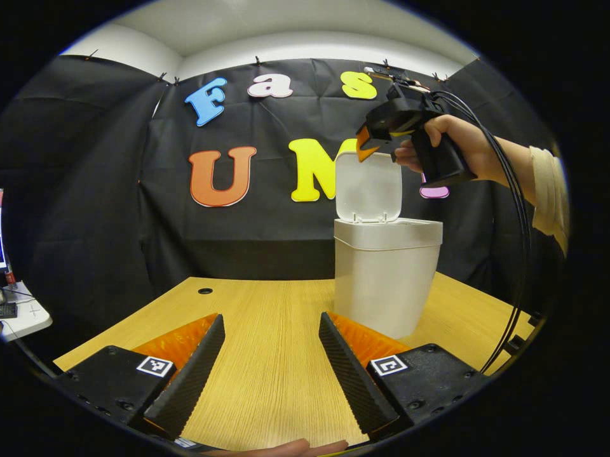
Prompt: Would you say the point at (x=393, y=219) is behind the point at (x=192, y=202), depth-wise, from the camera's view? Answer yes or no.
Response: no

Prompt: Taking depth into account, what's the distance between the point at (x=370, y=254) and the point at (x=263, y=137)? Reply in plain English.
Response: The distance is about 72.7 cm.

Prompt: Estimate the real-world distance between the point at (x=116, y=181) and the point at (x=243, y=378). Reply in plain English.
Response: Approximately 90.9 cm.

